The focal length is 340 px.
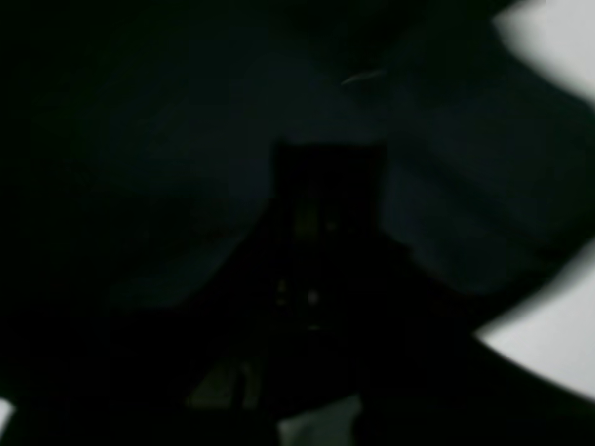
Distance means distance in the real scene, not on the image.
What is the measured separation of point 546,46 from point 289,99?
0.130 m

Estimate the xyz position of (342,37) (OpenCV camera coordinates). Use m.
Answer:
(0.019, -0.078, 0.142)

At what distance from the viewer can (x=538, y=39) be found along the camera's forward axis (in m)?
0.159

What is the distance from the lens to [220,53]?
0.455 ft

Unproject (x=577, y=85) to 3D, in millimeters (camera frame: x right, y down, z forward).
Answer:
(142, -70, 166)

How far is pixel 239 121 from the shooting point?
14.5cm

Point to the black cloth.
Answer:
[469,205]

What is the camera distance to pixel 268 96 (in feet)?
0.474

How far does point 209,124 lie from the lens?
0.143 meters

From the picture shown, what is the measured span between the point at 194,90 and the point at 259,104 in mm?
27

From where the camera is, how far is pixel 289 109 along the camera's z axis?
146 millimetres

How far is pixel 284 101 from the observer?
14.6cm

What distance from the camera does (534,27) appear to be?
158mm
